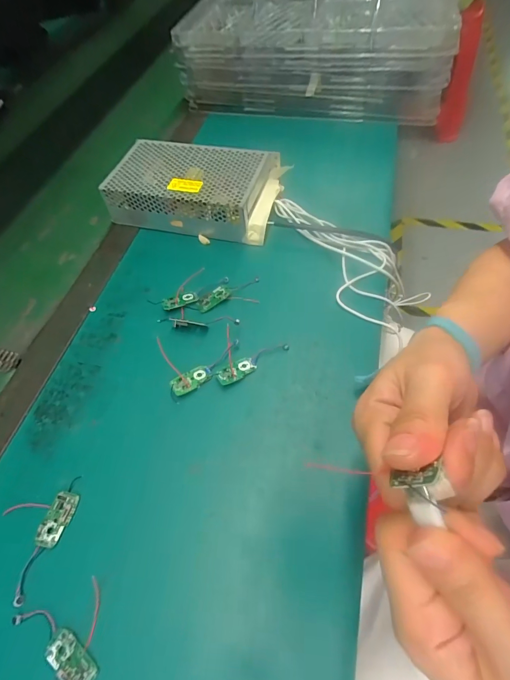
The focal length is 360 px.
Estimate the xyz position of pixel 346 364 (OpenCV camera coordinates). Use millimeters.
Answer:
(85, 23, 339)

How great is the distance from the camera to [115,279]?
41.5cm

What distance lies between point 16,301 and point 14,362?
78 millimetres

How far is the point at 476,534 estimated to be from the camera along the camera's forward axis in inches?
5.66

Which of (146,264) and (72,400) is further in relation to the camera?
(146,264)

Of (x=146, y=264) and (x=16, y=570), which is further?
(x=146, y=264)

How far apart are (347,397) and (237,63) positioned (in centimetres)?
51.2

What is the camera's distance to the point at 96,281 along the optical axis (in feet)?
1.371

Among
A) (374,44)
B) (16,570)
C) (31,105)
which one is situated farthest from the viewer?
(31,105)

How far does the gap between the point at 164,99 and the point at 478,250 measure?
4.056 ft

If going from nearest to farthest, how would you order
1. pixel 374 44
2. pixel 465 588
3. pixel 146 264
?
pixel 465 588, pixel 146 264, pixel 374 44

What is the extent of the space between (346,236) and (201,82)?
37.8 centimetres

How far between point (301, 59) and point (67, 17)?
703 mm

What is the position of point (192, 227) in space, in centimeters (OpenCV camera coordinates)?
(-7.5, -13.5, 43.8)

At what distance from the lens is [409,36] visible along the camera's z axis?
464mm

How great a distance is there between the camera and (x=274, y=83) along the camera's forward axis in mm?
543

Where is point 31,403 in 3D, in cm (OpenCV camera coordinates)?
(-20.8, 5.9, 34.0)

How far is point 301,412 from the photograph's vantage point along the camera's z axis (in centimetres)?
31.4

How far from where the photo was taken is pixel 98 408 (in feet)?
1.084

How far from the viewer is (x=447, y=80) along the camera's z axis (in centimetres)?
49.2

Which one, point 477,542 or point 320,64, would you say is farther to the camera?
point 320,64

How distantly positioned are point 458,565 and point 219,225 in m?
0.377

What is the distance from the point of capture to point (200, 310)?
1.257 ft
